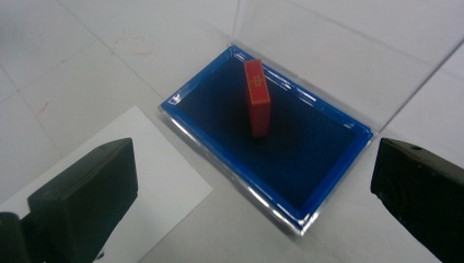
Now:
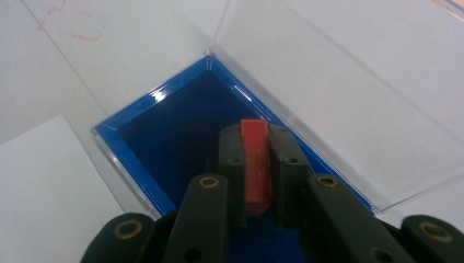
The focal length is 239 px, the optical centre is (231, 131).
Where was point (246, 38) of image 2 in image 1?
[258, 31]
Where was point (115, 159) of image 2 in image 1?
[175, 121]
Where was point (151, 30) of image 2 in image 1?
[186, 39]
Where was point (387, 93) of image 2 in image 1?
[383, 50]
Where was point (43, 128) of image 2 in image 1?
[125, 116]
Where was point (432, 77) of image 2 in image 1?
[425, 30]
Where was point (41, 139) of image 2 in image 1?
[125, 122]
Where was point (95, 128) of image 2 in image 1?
[161, 105]
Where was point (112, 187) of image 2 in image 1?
[176, 146]
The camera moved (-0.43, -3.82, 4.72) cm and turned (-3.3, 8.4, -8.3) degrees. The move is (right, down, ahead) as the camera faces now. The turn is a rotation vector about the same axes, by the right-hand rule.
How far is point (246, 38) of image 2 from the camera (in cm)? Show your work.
In image 1: (258, 31)
Lens distortion: small
Corrected for the turn = (258, 31) rotated by (3.3, -8.4, 8.3) degrees = (239, 18)
Disparity in y = 18 − 38 = -20 px
Pixels from centre = 18 − 131 = -113 px
Depth = (focal length × move down − pixels from centre × move ahead) ÷ disparity = (239 × (-3.82) − (-113) × 4.72) ÷ (-20) = (-912.98 − (-533.36)) ÷ (-20) = -379.62 ÷ (-20) = 19.0 cm
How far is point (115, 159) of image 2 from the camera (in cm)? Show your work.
In image 1: (175, 121)
Lens distortion: small
Corrected for the turn = (175, 121) rotated by (3.3, -8.4, 8.3) degrees = (139, 95)
Disparity in y = 95 − 159 = -64 px
Pixels from centre = 95 − 131 = -36 px
Depth = (focal length × move down − pixels from centre × move ahead) ÷ disparity = (239 × (-3.82) − (-36) × 4.72) ÷ (-64) = (-912.98 − (-169.92)) ÷ (-64) = -743.06 ÷ (-64) = 11.6 cm
